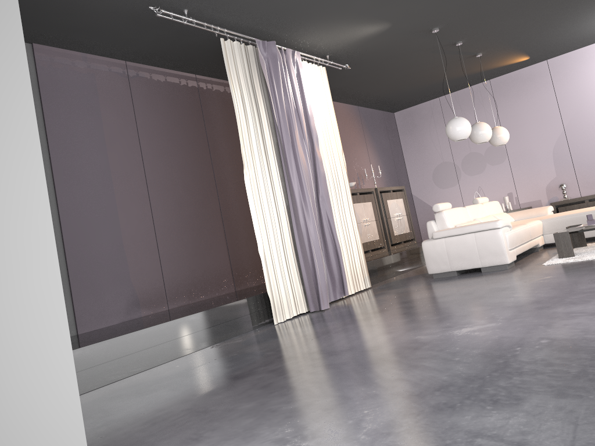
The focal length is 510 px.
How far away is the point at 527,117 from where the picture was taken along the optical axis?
30.2 ft

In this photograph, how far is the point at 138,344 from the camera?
151 inches

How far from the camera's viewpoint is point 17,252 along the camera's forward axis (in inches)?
78.9

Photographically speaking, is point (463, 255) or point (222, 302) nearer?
point (222, 302)

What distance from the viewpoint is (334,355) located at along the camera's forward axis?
310 centimetres

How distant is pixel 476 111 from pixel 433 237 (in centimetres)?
470

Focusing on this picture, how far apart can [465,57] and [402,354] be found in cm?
624

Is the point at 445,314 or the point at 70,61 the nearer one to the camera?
the point at 445,314

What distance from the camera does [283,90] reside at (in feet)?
18.0

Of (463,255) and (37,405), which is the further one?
(463,255)

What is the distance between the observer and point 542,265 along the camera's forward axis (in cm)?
528

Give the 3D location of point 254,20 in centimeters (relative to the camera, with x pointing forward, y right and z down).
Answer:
(521, -43, -179)

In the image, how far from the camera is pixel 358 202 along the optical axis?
800 cm

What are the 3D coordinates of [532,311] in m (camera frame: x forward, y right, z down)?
(3.21, 1.47, 0.71)

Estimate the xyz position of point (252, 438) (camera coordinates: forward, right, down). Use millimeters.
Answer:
(1969, -172, 923)

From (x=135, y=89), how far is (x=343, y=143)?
4134 mm

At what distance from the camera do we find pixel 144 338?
3883 millimetres

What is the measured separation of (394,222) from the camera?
883cm

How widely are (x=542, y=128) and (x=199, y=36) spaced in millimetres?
6523

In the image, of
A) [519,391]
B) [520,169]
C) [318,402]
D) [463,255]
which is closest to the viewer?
[519,391]

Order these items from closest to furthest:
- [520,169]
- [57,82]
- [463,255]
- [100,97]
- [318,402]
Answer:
[318,402] < [57,82] < [100,97] < [463,255] < [520,169]

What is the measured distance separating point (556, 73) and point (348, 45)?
4.57 metres

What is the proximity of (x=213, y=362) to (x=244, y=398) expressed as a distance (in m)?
1.12
